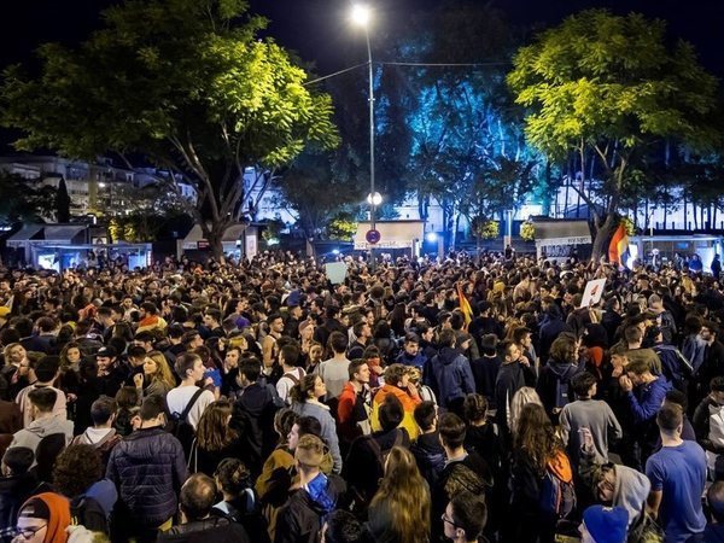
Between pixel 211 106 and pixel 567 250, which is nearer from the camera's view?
pixel 211 106

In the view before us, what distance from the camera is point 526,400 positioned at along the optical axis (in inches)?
230

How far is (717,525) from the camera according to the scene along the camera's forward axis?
384 centimetres

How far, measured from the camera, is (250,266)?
2646cm

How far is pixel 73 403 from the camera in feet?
23.3

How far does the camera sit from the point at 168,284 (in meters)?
18.0

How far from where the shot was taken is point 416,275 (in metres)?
19.5

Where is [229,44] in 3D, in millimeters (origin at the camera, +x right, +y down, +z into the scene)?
(-4455, -7687, 23578)

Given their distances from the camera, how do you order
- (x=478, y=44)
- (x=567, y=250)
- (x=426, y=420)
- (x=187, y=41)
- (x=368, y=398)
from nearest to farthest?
(x=426, y=420), (x=368, y=398), (x=187, y=41), (x=567, y=250), (x=478, y=44)

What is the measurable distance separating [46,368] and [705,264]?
29.1 metres

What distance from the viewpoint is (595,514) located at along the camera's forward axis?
3.69 meters

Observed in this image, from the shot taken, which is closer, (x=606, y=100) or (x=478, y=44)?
(x=606, y=100)

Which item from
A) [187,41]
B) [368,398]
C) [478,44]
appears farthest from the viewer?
[478,44]

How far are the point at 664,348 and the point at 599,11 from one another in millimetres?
22249

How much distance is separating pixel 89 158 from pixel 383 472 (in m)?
22.9

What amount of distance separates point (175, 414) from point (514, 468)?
295cm

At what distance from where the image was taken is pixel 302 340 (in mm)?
9796

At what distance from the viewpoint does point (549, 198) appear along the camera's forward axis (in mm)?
44846

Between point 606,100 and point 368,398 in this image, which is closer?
point 368,398

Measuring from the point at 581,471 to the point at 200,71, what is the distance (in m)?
20.9

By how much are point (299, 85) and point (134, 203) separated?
1590 inches

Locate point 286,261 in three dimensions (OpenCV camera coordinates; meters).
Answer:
(-3.47, -0.47, 32.14)

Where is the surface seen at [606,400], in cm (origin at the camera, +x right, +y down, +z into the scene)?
(252, 133, 702)
